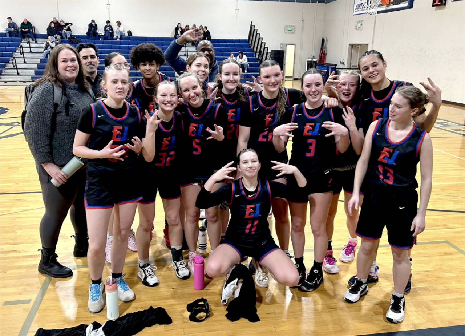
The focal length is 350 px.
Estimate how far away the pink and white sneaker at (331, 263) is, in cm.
335.0
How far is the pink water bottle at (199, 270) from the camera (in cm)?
302.9
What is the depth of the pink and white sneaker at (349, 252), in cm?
356.1
